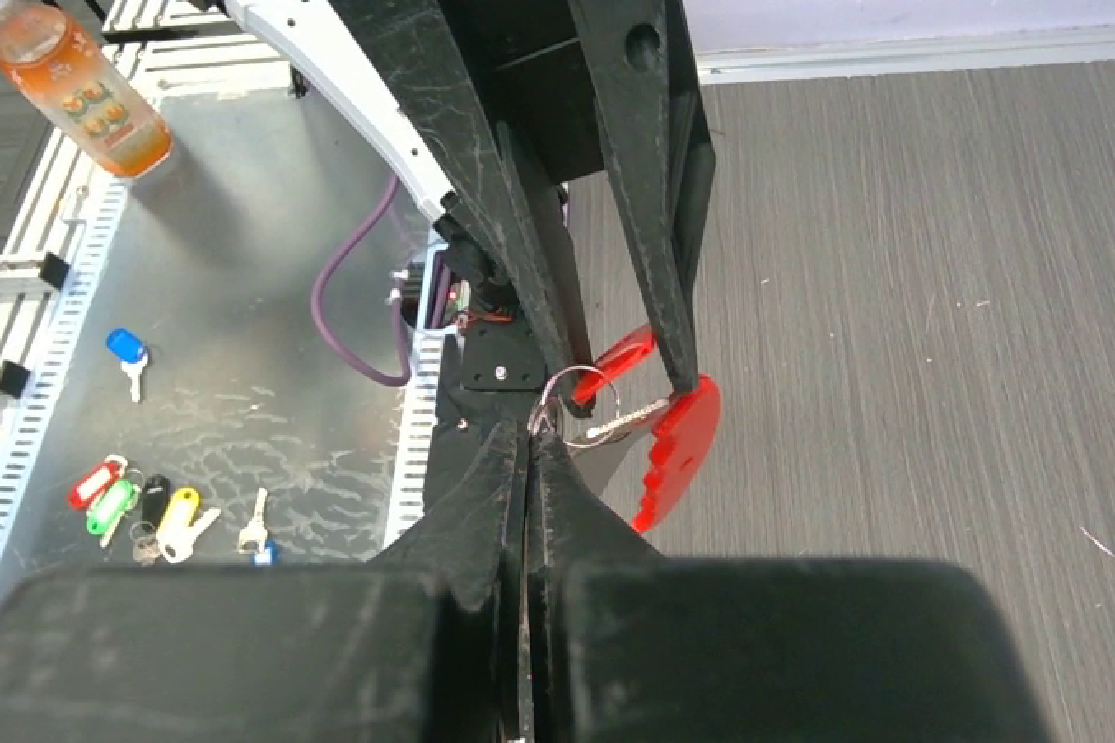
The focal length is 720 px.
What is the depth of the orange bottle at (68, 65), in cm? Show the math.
True size ~ 7.7 cm
Edge pixels: (30, 101), (93, 43)
Size in pixels = sqrt((93 - 30)**2 + (101 - 43)**2) = 86 px
Depth = focal length * true size / size in pixels = 720 * 7.7 / 86 = 64.5 cm
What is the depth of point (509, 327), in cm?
59.8
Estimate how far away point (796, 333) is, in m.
0.569
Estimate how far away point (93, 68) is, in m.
0.639
